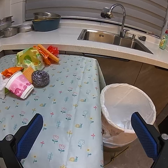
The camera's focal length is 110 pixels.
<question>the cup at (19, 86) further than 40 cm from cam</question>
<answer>no</answer>
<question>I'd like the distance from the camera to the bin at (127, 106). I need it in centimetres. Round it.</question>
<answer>Looks like 53 cm.</answer>
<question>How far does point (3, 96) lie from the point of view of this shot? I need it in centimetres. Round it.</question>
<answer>Roughly 32 cm from the viewpoint.</answer>
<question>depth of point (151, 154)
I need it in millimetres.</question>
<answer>That's 59 mm.</answer>
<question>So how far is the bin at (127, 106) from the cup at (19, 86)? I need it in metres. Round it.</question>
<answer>approx 0.51 m</answer>
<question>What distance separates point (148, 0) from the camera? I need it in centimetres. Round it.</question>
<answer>Point (148, 0) sits about 76 cm away.</answer>
